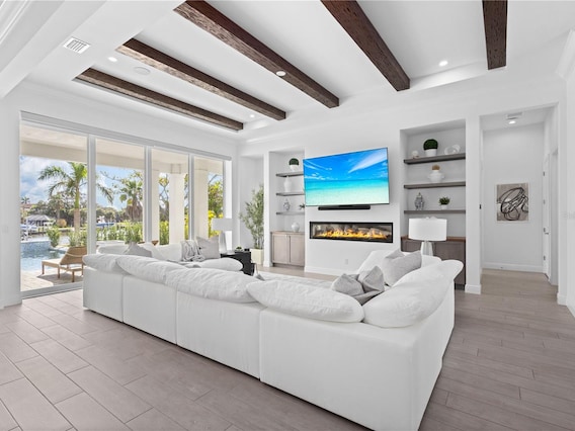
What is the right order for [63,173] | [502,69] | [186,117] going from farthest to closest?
1. [186,117]
2. [63,173]
3. [502,69]

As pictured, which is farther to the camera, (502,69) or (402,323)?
(502,69)

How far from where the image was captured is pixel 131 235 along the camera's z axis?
18.2ft

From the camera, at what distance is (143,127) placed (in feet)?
18.5

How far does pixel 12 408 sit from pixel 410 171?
5886 millimetres

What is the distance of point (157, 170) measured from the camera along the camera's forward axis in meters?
6.03

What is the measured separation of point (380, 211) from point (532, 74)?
2.73m

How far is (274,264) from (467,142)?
435 centimetres

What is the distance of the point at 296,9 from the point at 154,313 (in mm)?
3048

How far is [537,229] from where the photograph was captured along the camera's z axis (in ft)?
20.6

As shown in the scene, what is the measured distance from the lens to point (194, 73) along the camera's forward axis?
4.01 m

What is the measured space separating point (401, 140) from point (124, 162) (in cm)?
480

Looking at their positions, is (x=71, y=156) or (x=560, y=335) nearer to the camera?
(x=560, y=335)

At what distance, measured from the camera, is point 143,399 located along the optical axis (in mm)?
1972

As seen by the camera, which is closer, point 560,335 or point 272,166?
point 560,335

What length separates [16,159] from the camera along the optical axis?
4163mm

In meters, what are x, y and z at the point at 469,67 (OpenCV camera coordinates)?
(2.29, -1.87, 4.14)

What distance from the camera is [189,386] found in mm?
2113

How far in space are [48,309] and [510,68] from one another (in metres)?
6.34

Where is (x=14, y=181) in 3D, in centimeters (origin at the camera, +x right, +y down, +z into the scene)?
(-364, -45, 414)

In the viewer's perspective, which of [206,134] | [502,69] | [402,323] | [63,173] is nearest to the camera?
[402,323]

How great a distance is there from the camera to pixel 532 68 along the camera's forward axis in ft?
13.0

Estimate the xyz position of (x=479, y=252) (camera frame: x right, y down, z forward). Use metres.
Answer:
(2.80, 0.54, 4.82)
